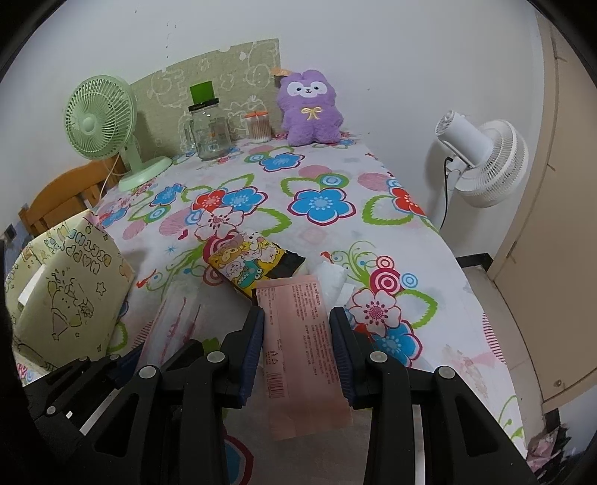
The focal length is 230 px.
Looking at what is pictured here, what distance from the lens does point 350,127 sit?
0.569 metres

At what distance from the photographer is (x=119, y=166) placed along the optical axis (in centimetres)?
55.4

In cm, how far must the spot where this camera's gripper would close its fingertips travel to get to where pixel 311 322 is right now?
1.2

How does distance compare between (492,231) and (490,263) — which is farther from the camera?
(490,263)

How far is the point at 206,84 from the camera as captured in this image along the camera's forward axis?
1.220ft

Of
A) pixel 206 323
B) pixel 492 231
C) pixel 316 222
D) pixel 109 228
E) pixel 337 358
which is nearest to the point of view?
pixel 337 358

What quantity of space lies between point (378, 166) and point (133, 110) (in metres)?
0.520

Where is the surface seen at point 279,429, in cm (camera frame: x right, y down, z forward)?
(-0.8, 8.2, 8.6)

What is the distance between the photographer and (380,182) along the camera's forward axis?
309 millimetres

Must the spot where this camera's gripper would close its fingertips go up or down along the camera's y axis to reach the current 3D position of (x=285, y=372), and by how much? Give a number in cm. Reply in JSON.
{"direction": "down", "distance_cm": 2.1}

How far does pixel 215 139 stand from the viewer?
1.465 ft

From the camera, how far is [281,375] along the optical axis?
0.102 metres

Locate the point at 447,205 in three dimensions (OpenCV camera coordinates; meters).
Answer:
(0.447, -0.149, 0.564)

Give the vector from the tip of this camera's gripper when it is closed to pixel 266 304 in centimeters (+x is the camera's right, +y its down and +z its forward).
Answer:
(-1.8, -0.8, 0.0)

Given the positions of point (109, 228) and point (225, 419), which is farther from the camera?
point (109, 228)

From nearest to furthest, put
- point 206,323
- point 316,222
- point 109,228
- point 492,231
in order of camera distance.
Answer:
point 206,323, point 316,222, point 109,228, point 492,231

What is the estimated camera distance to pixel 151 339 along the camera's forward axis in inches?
4.60

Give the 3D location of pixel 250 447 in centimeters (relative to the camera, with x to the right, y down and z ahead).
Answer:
(-2.9, 11.8, 10.2)

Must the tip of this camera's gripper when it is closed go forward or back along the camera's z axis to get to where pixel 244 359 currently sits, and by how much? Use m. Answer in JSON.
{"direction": "back", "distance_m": 0.050}

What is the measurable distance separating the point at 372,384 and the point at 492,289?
1363 mm

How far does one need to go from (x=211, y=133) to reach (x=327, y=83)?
0.301 metres

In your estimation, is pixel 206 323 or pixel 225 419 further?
pixel 206 323

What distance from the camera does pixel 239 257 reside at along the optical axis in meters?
0.187

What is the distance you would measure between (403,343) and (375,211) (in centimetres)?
16.3

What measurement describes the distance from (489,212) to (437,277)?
1.018m

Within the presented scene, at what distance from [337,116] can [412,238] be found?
0.370 meters

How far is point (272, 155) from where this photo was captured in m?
0.436
